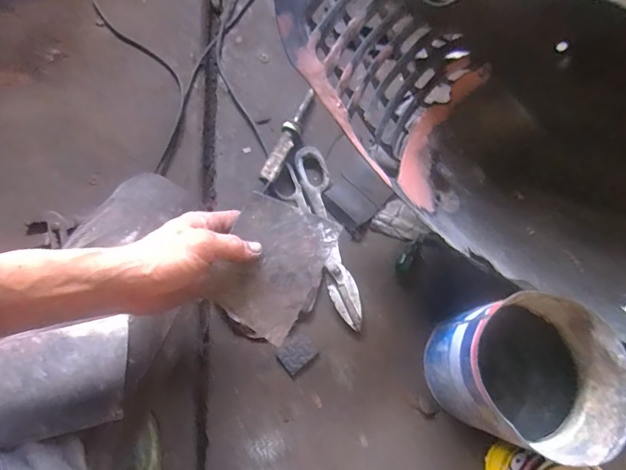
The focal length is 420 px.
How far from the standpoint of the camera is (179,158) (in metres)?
0.68

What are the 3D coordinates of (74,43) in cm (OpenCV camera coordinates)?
(-40.2, -32.3, 71.1)

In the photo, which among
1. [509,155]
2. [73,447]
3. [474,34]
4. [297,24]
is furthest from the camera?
[509,155]

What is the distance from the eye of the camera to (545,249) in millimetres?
657

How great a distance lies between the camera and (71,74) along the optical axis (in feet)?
2.31

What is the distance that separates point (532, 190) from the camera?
675 mm

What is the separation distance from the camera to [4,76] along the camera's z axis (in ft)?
2.30

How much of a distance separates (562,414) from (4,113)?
3.038ft

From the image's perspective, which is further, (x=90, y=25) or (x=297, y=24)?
(x=90, y=25)

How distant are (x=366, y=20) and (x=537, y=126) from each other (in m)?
0.32

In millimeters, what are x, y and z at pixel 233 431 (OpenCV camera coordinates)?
(-109, 270, 580)

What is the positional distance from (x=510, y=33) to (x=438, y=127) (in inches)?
5.96

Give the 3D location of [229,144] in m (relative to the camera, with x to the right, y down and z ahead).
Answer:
(-0.135, -0.147, 0.685)

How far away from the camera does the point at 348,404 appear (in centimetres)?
60.0

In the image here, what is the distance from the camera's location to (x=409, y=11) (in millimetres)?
551

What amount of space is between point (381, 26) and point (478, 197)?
0.954ft

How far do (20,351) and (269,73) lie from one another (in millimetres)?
536

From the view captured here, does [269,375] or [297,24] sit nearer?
[297,24]

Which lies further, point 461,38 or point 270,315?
point 461,38

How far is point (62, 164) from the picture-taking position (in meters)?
0.66

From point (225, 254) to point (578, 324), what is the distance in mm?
403

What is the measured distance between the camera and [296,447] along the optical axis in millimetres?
588

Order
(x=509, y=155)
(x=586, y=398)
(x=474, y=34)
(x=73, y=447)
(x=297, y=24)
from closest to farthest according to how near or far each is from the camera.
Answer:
(x=73, y=447) → (x=297, y=24) → (x=586, y=398) → (x=474, y=34) → (x=509, y=155)
